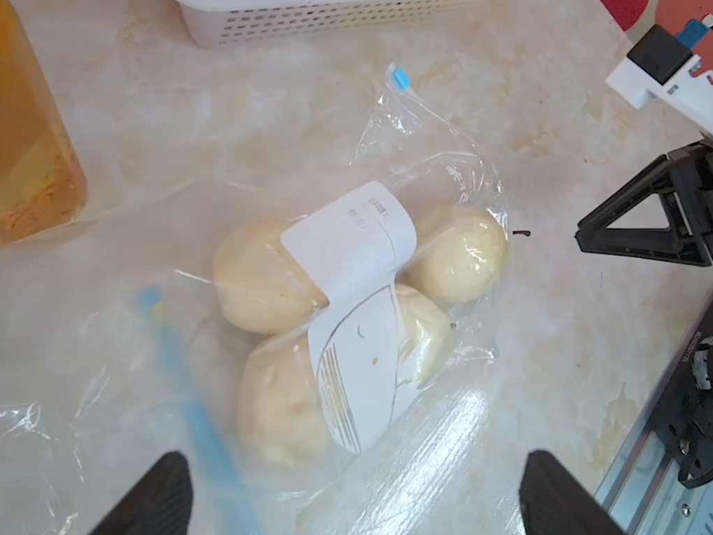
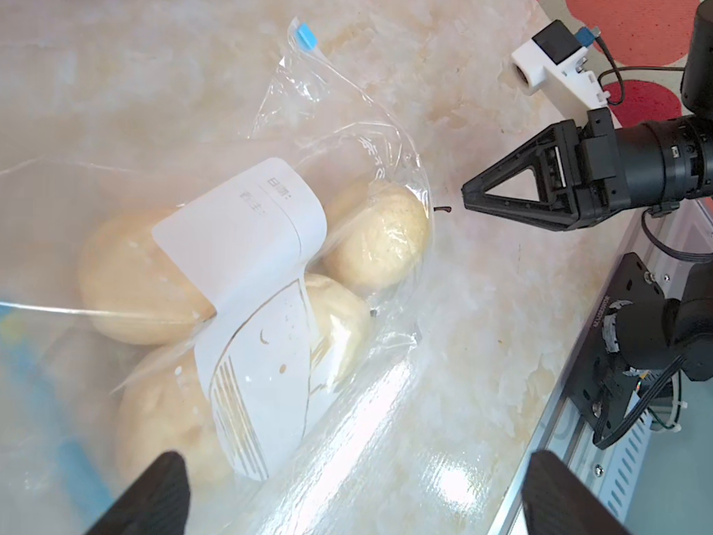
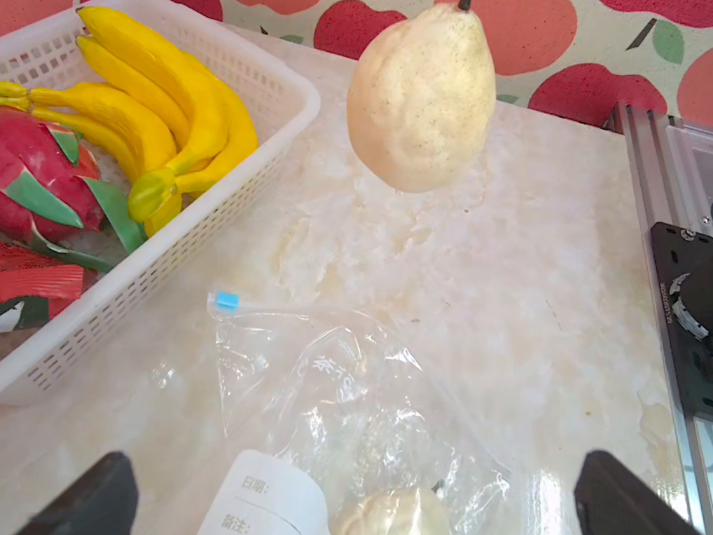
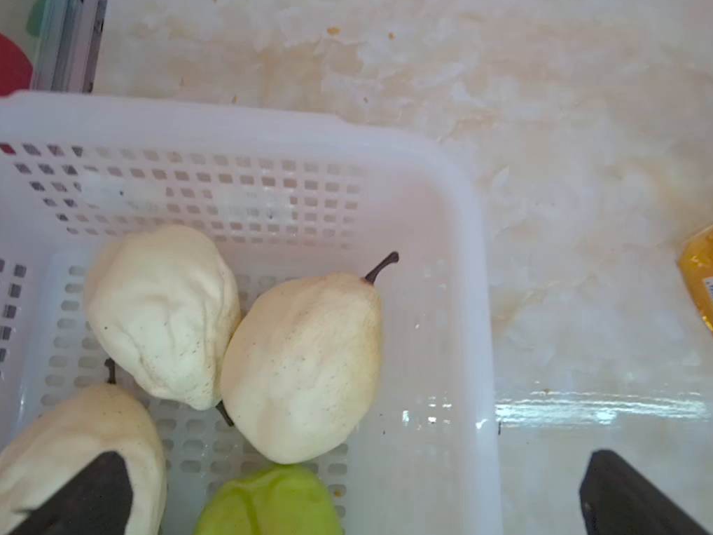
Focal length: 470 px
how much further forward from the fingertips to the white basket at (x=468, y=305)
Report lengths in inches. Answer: 3.6 inches.
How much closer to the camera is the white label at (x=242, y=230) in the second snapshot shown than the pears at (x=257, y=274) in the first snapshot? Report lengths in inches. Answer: 3.7 inches.
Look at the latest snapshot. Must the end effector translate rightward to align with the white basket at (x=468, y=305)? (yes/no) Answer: Yes.
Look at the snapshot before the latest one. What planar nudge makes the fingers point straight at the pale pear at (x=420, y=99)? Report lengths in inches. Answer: 1.0 inches to the right, then 1.5 inches up.
